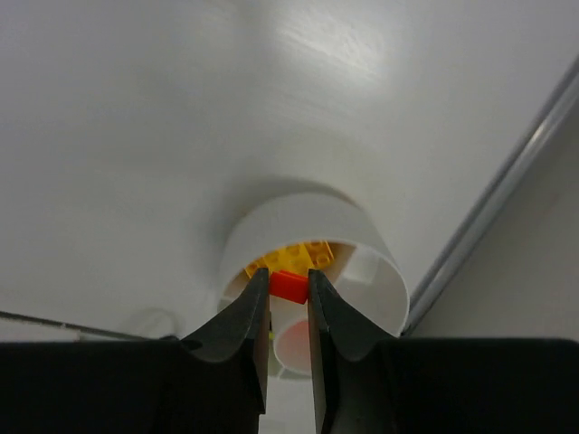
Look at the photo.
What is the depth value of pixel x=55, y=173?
Pixel x=55, y=173 sits about 28.8 cm away.
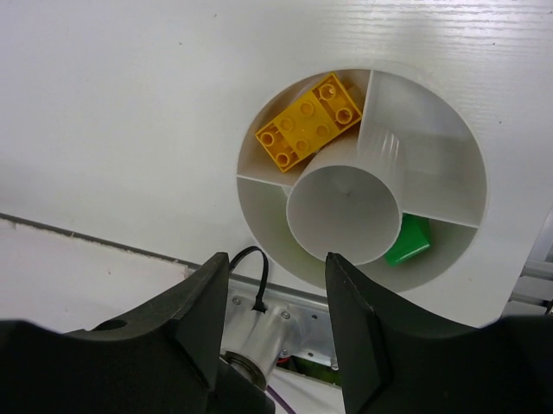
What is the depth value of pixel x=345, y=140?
Pixel x=345, y=140 sits about 20.3 cm away.
